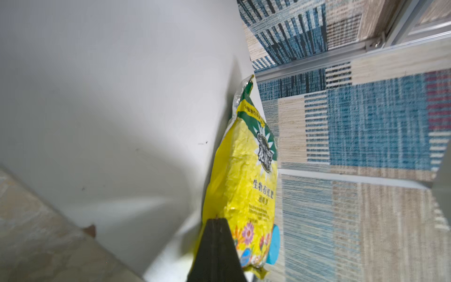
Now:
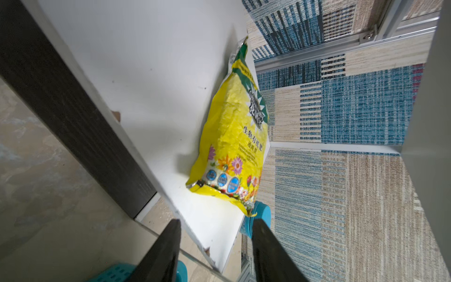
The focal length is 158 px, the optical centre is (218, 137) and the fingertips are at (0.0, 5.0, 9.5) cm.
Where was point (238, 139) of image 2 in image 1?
[248, 200]
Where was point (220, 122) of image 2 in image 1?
[226, 184]
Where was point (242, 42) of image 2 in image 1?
[247, 81]
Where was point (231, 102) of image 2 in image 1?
[238, 155]
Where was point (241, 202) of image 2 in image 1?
[253, 266]
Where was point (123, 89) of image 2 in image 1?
[100, 191]
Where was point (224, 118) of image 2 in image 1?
[231, 178]
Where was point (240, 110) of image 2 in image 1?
[248, 162]
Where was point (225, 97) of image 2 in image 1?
[230, 150]
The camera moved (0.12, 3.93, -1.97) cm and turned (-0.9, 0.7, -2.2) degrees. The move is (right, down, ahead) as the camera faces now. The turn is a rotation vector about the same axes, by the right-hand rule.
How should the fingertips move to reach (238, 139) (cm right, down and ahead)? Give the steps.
Same point in image 1: (248, 200)
Lens distortion: small
Corrected for the turn = (248, 200) rotated by (0.9, -0.7, 2.2) degrees = (243, 198)
Parallax in y = 198 − 139 = 59 px
Pixels from centre = 198 − 137 = 61 px
Depth = (focal length × move down − pixels from centre × move ahead) / parallax = (158 × 3.93 − 61 × (-1.97)) / 59 = (620.94 − (-120.17)) / 59 = 741.11 / 59 = 12.6 cm
Right of the camera = (x − centre x) × depth / focal length = (238 − 218) × 12.6 / 158 = 1.6 cm
Down from the camera = (y − centre y) × depth / focal length = (139 − 137) × 12.6 / 158 = 0.2 cm
From the fingertips = (right, down, depth) − fingertips = (1.6, 0.2, 12.6) − (0.0, 5.0, 9.5) = (1.6, -4.8, 3.1) cm
If I closed now, would that point be between the fingertips? no
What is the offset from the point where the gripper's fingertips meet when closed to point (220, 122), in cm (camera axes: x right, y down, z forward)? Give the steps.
Same point in image 1: (226, 184)
Lens distortion: small
Corrected for the turn = (226, 184) rotated by (0.9, -0.7, 2.2) degrees = (222, 182)
Parallax in y = 182 − 122 = 60 px
Pixels from centre = 182 − 137 = 45 px
Depth = (focal length × move down − pixels from centre × move ahead) / parallax = (158 × 3.93 − 45 × (-1.97)) / 60 = (620.94 − (-88.65)) / 60 = 709.59 / 60 = 11.8 cm
Right of the camera = (x − centre x) × depth / focal length = (220 − 218) × 11.8 / 158 = 0.1 cm
Down from the camera = (y − centre y) × depth / focal length = (122 − 137) × 11.8 / 158 = -1.1 cm
From the fingertips = (right, down, depth) − fingertips = (0.1, -1.1, 11.8) − (0.0, 5.0, 9.5) = (0.1, -6.1, 2.3) cm
If I closed now, would that point be between the fingertips? no
